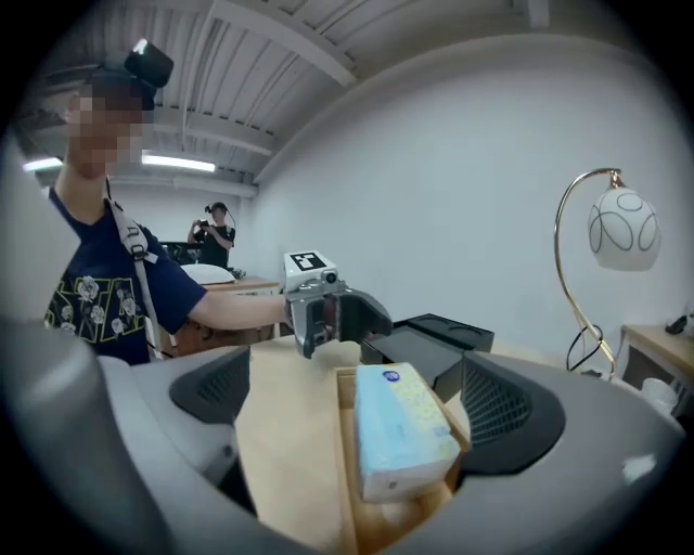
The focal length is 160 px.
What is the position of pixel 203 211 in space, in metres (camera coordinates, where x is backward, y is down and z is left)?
(-2.486, -1.257, 2.860)

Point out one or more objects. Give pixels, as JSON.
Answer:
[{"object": "tissue pack", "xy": [403, 429]}, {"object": "container", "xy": [345, 460]}]

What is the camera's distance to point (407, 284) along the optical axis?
90.6 cm

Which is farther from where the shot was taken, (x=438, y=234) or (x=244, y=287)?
(x=244, y=287)

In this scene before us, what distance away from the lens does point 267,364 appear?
1.107ft

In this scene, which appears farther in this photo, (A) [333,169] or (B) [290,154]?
(B) [290,154]

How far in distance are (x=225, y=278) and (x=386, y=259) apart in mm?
1459

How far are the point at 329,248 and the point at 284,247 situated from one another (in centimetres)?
84.6

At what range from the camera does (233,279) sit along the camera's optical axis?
4.569 ft

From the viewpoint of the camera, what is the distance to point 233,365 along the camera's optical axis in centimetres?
6.0

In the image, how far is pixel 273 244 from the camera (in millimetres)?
2145

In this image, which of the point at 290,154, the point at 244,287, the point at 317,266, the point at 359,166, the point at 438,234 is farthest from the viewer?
the point at 290,154

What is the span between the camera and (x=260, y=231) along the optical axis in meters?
2.523

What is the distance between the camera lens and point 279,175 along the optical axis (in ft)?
6.553

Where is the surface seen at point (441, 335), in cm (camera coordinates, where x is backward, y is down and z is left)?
(-34.2, 14.1, -21.9)

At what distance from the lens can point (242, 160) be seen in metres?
2.405

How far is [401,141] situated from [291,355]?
48.29 inches

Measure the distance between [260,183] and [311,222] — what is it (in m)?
2.047
